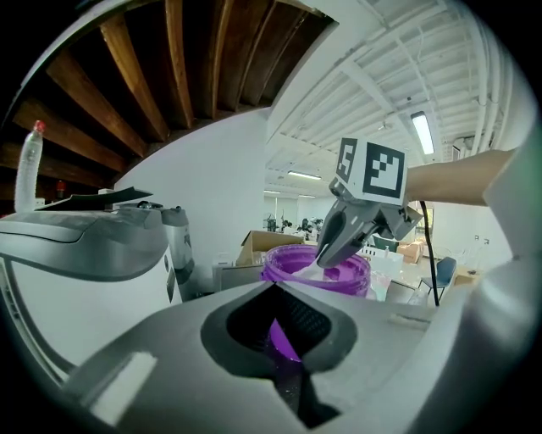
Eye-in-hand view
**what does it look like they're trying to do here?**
it looks like a second gripper is reaching into a purple tub, maybe to scoop or move something in it.

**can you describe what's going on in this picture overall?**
it's a wide fisheye view from a gripper in a bright white room with exposed wooden beams on one side of the ceiling. a purple tub sits just past the gripper, and a second gripper with a black and white marker cube reaches over it with someone's arm behind. there's a clear bottle with a red cap on the left, plus cardboard boxes and a chair further back.

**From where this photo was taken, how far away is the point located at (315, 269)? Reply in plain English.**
The point located at (315, 269) sits 203 millimetres from the camera.

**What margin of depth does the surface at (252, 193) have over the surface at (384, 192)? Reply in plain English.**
The difference in camera distance, the surface at (252, 193) minus the surface at (384, 192), is 1402 millimetres.

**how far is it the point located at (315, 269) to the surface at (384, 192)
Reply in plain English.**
A straight line from the point located at (315, 269) to the surface at (384, 192) would be 157 millimetres long.

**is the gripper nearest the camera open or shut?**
it looks at least partly open, since there's a clear gap between its dark fingers.

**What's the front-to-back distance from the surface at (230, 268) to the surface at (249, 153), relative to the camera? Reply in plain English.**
The surface at (249, 153) is more remote from the camera than the surface at (230, 268) by 927 millimetres.

